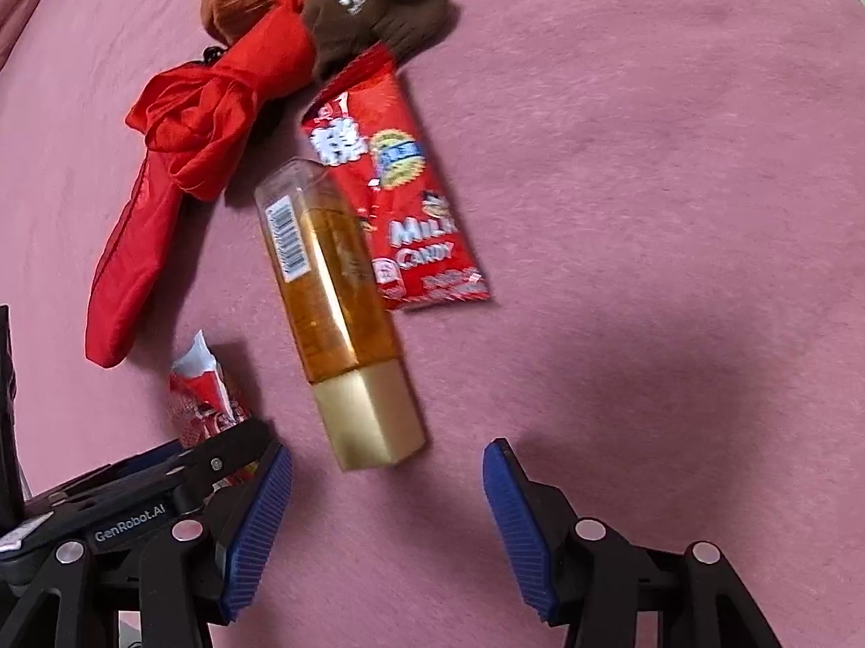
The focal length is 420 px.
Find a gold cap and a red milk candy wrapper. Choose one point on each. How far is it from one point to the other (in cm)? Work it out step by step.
Gold cap: pixel (369, 416), depth ≈ 14.6 cm
Red milk candy wrapper: pixel (400, 192), depth ≈ 14.0 cm
Gap across the image ≈ 7.9 cm
Depth gap = 14.6 - 14.0 = 0.6 cm
Straight-line distance = √(gap across the image² + depth gap²) = √(7.9² + 0.6²) = 7.9 cm
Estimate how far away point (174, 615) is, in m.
0.05
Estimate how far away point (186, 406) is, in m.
0.19
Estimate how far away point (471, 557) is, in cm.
15.1
